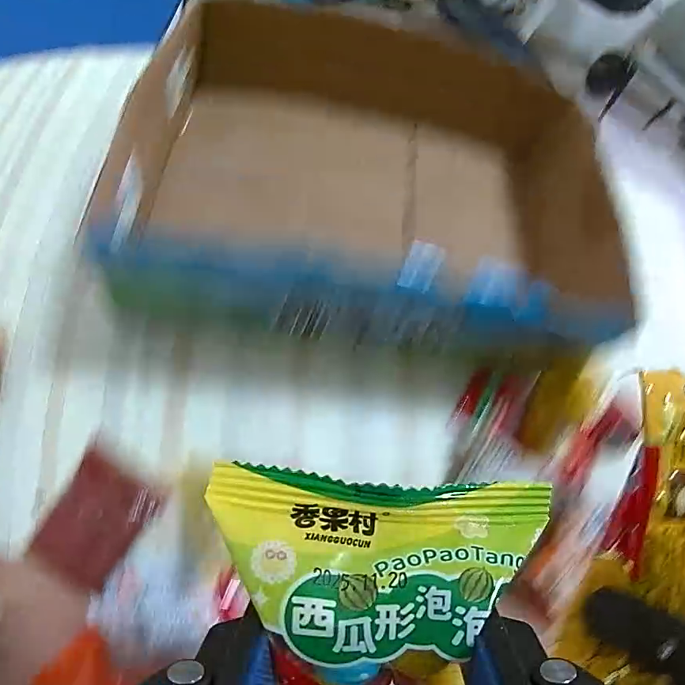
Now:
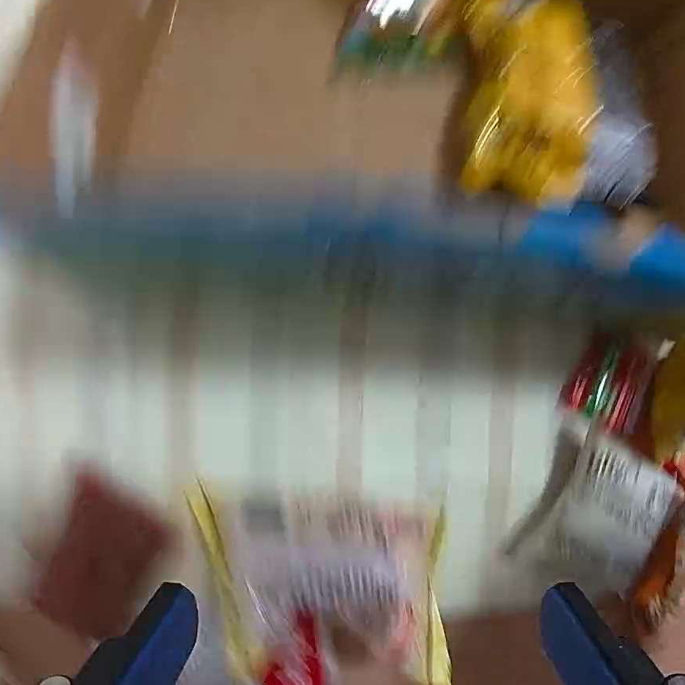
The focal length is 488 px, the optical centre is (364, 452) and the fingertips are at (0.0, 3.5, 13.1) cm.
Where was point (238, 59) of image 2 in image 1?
[232, 157]
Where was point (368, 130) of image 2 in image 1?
[319, 211]
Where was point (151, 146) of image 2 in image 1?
[170, 213]
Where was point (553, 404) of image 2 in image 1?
[446, 423]
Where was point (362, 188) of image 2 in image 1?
[311, 248]
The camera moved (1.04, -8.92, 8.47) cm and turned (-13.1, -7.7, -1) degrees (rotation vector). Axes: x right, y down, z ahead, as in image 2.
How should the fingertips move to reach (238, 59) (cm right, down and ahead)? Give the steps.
Same point in image 1: (232, 157)
Lens distortion: too large to triangulate
Estimated depth: about 19.4 cm
Right of the camera: about -6.9 cm
Down from the camera: about -21.3 cm
From the fingertips = (right, down, depth) - fingertips = (-6.9, -21.3, 19.4) - (0.0, 3.5, 13.1) = (-6.9, -24.8, 6.3) cm
Between the fingers? no
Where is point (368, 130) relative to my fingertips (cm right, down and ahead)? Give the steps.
Same point in image 1: (319, 211)
Lens distortion: too large to triangulate
Estimated depth: about 22.2 cm
Right of the camera: about 0.2 cm
Down from the camera: about -17.3 cm
From the fingertips = (right, down, depth) - fingertips = (0.2, -17.3, 22.2) - (0.0, 3.5, 13.1) = (0.2, -20.8, 9.1) cm
Between the fingers? no
